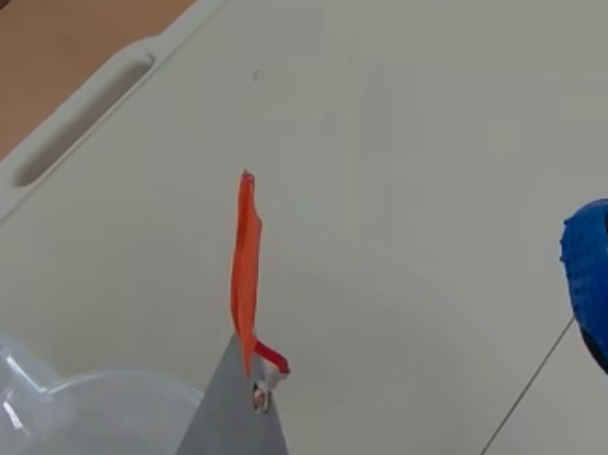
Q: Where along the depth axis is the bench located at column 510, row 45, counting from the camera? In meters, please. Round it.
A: Around 0.35 m.
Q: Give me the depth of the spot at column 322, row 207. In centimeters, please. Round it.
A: About 34 cm from the camera.
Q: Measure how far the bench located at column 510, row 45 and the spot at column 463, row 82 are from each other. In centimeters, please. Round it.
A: Close to 3 cm.
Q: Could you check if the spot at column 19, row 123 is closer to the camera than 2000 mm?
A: yes
